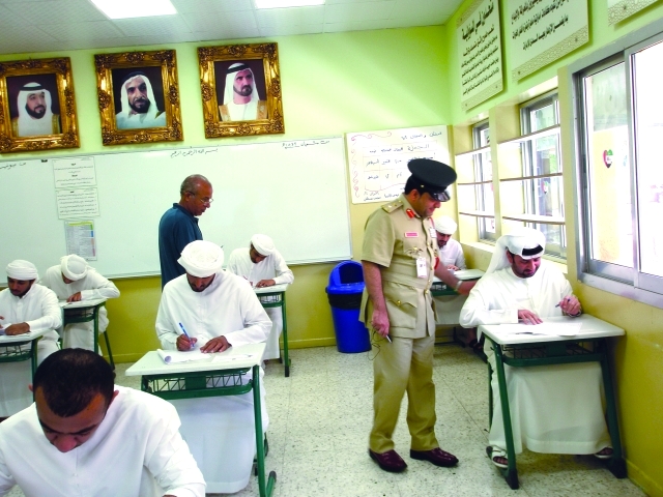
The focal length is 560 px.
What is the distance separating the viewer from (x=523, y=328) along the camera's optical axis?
2785 mm

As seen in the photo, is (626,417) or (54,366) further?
(626,417)

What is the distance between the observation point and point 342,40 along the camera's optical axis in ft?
18.7

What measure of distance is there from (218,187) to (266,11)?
1.79 m

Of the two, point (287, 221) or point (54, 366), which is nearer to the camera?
point (54, 366)

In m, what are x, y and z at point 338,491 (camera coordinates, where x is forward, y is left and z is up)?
(2.85, -0.03, -1.24)

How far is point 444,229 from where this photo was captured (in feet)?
16.9

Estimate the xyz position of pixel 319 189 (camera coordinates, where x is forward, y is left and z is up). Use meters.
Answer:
(5.81, 0.12, 0.61)

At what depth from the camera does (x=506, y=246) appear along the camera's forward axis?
3.08 metres

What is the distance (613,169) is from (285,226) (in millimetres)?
3505

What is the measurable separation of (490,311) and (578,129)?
110 cm

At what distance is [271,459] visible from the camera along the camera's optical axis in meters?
3.26

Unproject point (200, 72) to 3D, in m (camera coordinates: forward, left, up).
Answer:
(5.60, 1.32, 1.76)

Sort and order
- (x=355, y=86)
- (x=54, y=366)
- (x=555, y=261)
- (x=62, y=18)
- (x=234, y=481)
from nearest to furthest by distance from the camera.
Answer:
(x=54, y=366), (x=234, y=481), (x=555, y=261), (x=62, y=18), (x=355, y=86)

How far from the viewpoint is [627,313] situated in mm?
2693

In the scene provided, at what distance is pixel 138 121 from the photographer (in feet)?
18.5

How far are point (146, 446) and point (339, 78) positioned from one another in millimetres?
4877

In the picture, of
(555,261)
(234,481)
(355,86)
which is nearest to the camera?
(234,481)

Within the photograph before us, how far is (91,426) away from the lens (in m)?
1.29

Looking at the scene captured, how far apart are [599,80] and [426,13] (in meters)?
2.76

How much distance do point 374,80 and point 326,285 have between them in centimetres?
218

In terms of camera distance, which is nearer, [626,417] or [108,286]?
[626,417]

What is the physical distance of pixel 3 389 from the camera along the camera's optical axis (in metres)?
4.03
